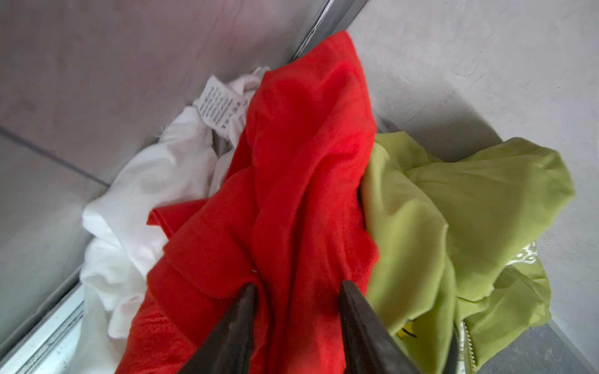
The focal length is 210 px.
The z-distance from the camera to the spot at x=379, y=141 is 26.3 cm.
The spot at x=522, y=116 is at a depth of 24.4 cm.
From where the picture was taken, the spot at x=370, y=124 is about 12.4 cm away.
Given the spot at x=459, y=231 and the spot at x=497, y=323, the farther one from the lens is the spot at x=497, y=323.
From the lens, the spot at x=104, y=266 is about 13.7 cm away.
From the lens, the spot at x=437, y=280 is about 10.5 cm away.
